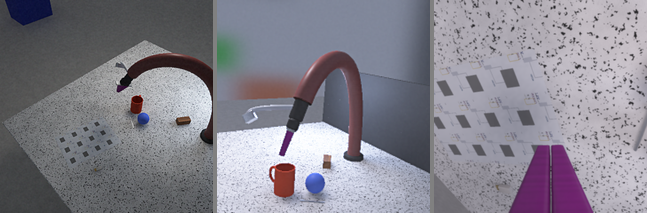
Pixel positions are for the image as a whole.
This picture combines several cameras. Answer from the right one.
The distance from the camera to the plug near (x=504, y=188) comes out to 48.2 centimeters.
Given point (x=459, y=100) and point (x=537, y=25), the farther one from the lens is point (x=459, y=100).
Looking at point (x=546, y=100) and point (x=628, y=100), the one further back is point (x=546, y=100).
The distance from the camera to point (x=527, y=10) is 26.9 centimeters.
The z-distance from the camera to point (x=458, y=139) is 47.0 centimeters.
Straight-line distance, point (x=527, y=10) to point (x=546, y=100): 12.4 centimeters.
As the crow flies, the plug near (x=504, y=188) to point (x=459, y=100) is 21.4 centimeters.
